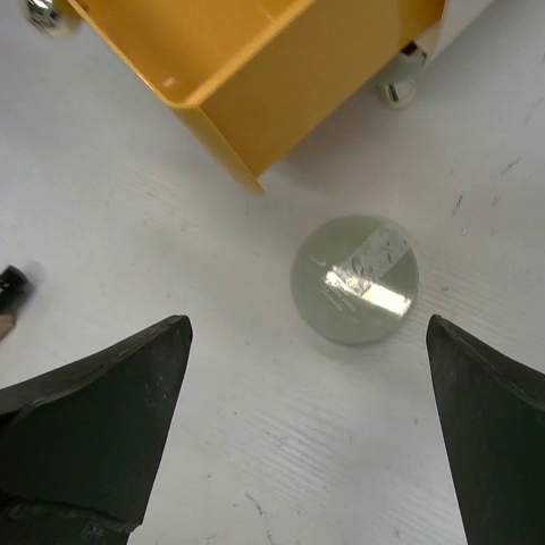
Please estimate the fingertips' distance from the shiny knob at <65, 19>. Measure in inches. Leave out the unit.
6.6
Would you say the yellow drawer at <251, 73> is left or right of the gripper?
left
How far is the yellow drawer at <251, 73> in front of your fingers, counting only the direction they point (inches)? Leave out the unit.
2.2
